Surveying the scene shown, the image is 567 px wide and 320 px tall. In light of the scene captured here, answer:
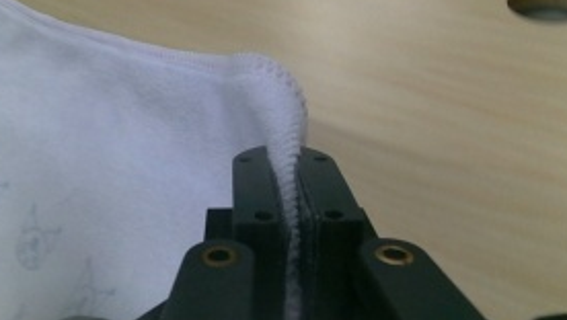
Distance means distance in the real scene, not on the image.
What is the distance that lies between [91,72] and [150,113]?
0.045 metres

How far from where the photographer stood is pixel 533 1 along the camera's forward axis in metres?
0.303

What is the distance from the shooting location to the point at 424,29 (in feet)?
0.977

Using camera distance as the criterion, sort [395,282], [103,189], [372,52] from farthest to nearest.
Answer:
1. [372,52]
2. [103,189]
3. [395,282]

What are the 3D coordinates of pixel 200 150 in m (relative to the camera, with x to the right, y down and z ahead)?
(-0.034, -0.004, 0.180)

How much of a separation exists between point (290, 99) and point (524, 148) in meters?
0.138

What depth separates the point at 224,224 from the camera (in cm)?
8.7

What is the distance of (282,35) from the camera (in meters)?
0.318

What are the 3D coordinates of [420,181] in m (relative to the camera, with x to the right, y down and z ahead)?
(0.064, 0.010, 0.220)

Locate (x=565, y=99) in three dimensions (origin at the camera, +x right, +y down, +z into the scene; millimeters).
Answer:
(142, -31, 240)

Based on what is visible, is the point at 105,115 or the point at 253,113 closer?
the point at 253,113

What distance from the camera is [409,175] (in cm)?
22.3

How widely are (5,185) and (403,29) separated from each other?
253 millimetres

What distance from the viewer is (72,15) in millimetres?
395

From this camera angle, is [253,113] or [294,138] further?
[253,113]

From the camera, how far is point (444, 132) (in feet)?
0.780

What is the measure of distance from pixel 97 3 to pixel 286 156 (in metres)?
0.370

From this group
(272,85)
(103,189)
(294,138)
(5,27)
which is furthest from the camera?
(5,27)

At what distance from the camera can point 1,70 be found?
0.751 ft

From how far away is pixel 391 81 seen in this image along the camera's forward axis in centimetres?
27.0

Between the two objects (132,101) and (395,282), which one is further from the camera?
(132,101)

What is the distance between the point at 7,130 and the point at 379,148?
19.0 cm

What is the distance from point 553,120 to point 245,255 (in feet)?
0.708
